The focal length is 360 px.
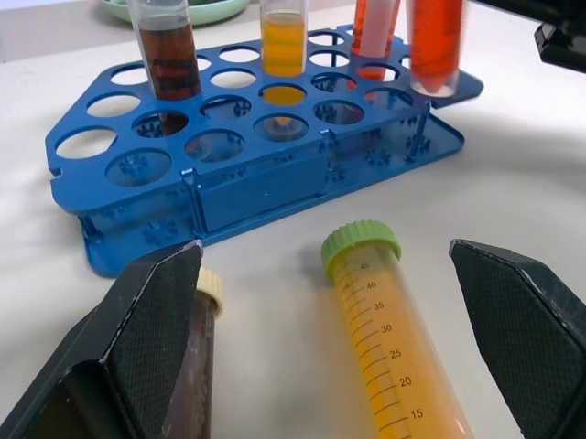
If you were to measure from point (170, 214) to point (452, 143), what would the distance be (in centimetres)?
19.1

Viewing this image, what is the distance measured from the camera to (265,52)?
22.5cm

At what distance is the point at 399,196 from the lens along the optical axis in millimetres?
213

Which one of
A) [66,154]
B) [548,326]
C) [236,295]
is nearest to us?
[548,326]

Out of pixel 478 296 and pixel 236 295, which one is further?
pixel 236 295

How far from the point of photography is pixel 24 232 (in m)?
0.18

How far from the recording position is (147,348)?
6.6cm

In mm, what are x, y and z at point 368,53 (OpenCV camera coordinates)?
(53, -117, 251)

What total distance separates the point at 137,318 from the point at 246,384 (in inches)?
3.34

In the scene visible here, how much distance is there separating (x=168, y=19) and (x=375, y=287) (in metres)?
0.16

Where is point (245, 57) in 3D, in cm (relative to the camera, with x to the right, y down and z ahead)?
(-3.5, -12.2, 26.9)

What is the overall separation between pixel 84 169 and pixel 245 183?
72mm

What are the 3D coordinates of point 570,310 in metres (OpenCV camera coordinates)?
(0.049, 0.016, 0.063)

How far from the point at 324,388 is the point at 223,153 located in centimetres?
11.4

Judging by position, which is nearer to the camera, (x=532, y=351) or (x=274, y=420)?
(x=532, y=351)

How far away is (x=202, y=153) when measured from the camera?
0.18 metres

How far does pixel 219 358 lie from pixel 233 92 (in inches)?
5.75

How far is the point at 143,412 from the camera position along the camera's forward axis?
0.06 m

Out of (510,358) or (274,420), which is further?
(274,420)

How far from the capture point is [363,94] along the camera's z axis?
0.706 feet

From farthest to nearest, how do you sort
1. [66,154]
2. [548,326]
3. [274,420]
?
[66,154], [274,420], [548,326]

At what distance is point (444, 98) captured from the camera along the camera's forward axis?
21.3 cm

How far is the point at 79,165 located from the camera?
16.2 centimetres
